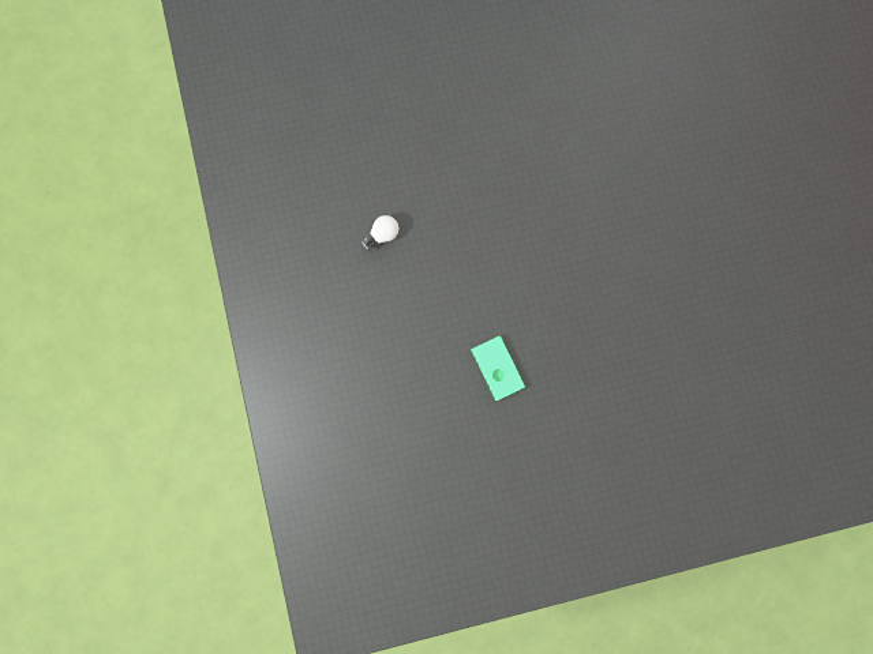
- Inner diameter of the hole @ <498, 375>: 14 mm
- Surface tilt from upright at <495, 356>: 90 deg
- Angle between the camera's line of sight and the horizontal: 84 deg
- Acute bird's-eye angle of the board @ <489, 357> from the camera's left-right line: 65 deg
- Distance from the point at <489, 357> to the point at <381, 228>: 188 mm
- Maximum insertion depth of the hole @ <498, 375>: 7 mm
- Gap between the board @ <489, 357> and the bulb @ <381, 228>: 154 mm
